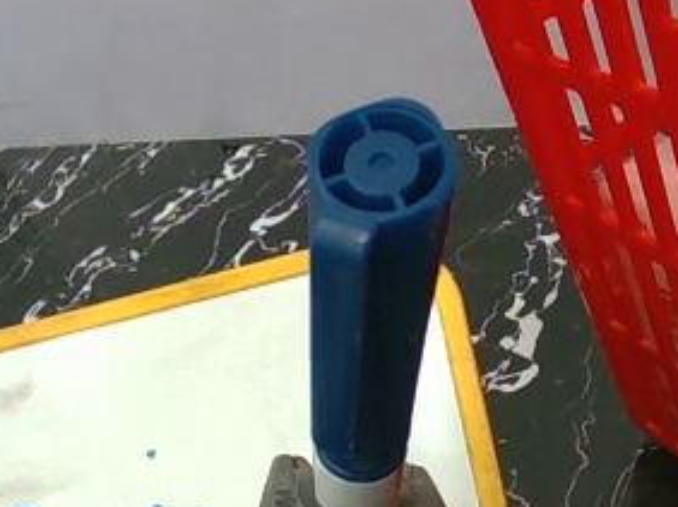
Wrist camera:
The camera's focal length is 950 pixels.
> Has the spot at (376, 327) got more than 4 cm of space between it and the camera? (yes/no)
yes
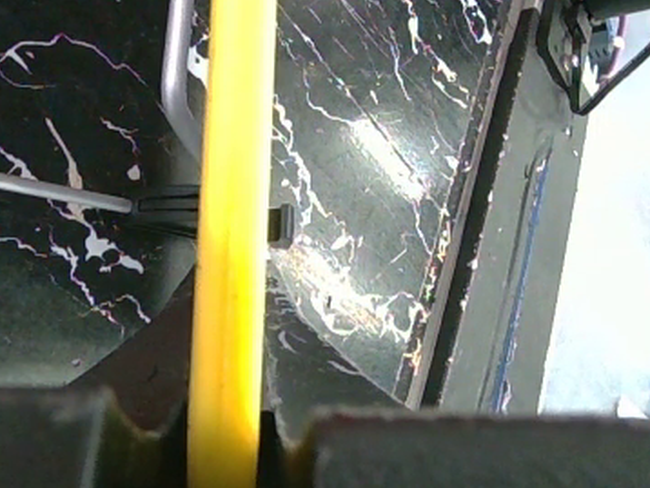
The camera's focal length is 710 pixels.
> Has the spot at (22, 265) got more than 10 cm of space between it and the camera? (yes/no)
yes
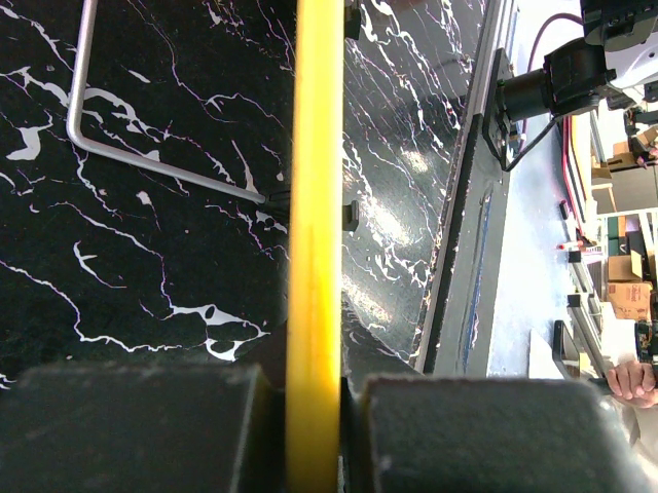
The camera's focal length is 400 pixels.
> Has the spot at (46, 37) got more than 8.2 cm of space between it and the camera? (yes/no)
yes
